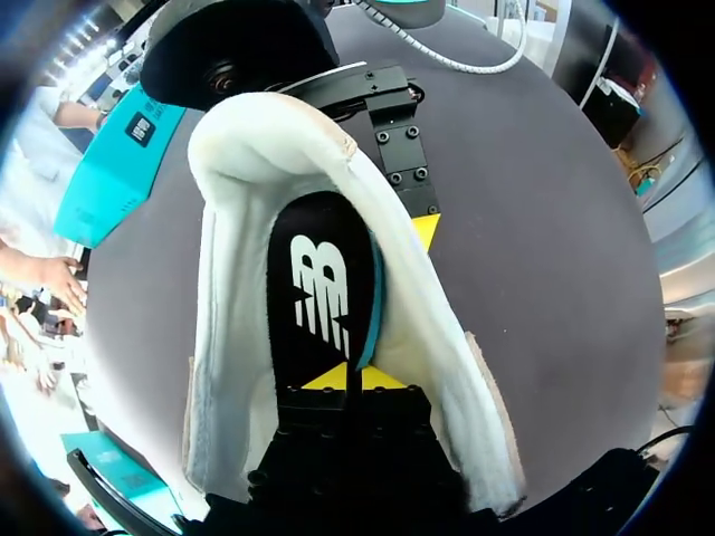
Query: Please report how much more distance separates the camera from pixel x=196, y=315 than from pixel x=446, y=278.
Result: Relative to the camera, pixel x=196, y=315 is deeper than pixel x=446, y=278 by 3.2cm.
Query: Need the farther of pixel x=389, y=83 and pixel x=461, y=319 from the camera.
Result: Given pixel x=389, y=83 and pixel x=461, y=319, the farther one from the lens is pixel x=461, y=319.
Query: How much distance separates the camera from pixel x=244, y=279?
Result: Relative to the camera, pixel x=244, y=279 sits at a depth of 9.0cm.
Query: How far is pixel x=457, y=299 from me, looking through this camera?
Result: From the lens, pixel x=457, y=299 is about 13.8cm away.
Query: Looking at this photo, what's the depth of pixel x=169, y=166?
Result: The distance from the camera to pixel x=169, y=166 is 24.4cm.
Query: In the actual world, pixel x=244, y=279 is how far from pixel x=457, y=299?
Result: The direct distance between pixel x=244, y=279 and pixel x=457, y=299 works out to 12.0cm.
